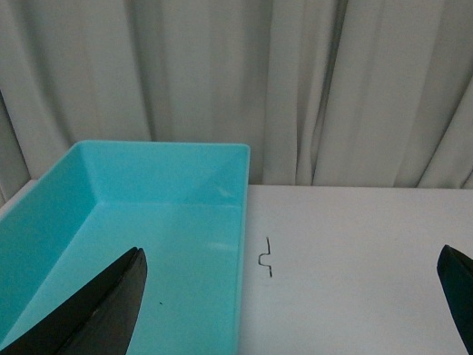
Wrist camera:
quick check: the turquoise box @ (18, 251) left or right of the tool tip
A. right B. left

B

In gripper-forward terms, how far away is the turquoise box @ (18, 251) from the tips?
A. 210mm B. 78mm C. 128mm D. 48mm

A

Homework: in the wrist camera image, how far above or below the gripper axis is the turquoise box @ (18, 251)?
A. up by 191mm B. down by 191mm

B

